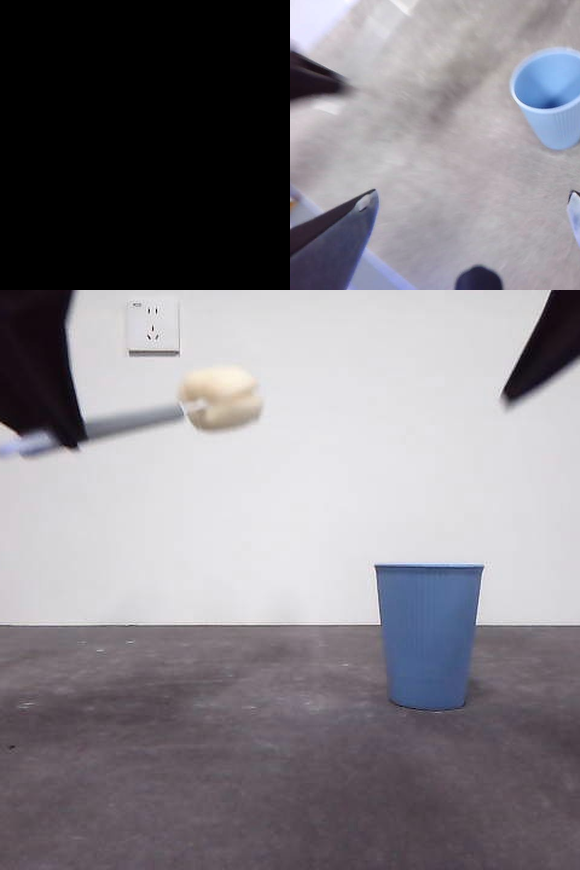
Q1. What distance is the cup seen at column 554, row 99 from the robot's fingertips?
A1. Around 0.251 metres, I'd say.

